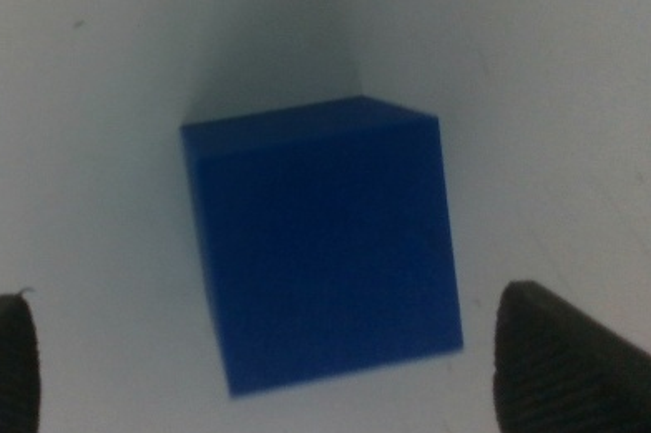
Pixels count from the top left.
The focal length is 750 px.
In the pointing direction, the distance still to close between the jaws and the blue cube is 31 mm.
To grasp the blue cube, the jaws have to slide right.
